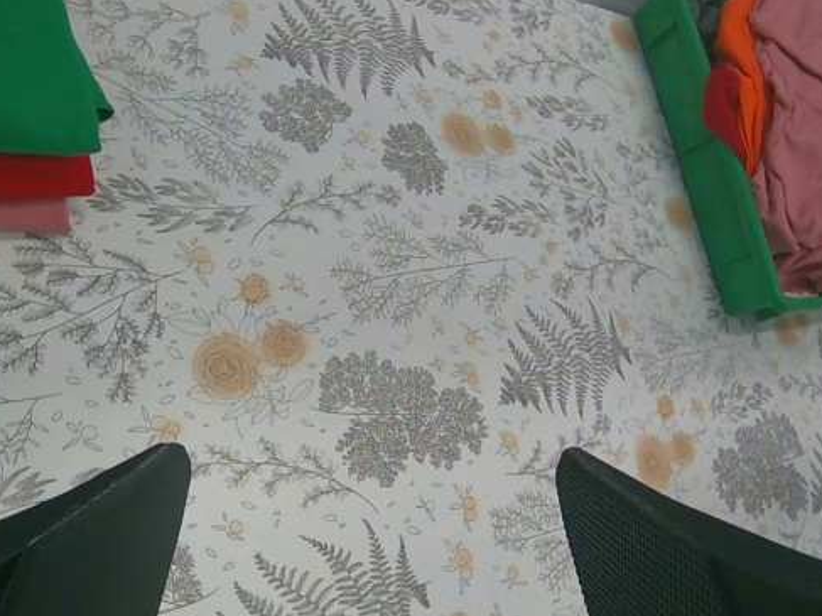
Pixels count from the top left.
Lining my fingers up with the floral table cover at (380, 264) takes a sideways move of 0.5cm to the right.
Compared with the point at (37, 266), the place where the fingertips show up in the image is lower.
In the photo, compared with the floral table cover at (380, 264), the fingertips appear lower.
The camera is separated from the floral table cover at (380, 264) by 46.6cm.
